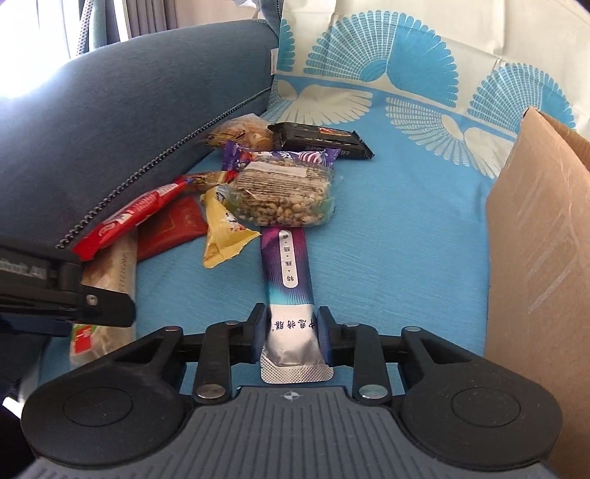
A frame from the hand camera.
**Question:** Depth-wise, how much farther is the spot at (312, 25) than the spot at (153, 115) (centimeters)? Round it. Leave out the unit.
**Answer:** 15

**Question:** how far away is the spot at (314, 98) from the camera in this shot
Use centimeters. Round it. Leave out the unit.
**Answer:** 44

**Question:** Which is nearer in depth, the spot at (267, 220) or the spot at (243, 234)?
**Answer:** spot at (243, 234)

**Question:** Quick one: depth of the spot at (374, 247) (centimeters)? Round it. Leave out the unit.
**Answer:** 22

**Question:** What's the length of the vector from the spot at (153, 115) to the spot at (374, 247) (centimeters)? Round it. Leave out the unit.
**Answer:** 24

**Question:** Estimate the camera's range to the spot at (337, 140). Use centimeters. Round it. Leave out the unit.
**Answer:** 29

